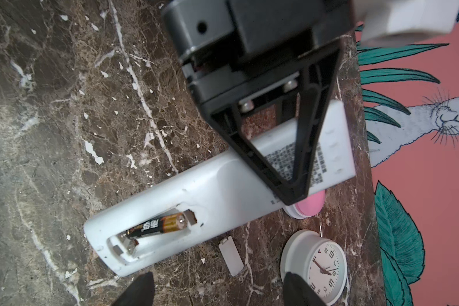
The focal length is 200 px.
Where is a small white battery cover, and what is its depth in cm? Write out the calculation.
Position in the image: (228, 248)
Opposite edges: (223, 238), (238, 273)
Apparent span = sqrt((238 - 223)**2 + (273 - 238)**2) = 38 px
Actual span ~ 6.2 cm
Distance = focal length * actual span / apparent span = 200 * 6.2 / 38 = 32.6 cm
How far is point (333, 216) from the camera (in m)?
0.413
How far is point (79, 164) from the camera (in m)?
0.232
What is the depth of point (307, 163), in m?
0.113
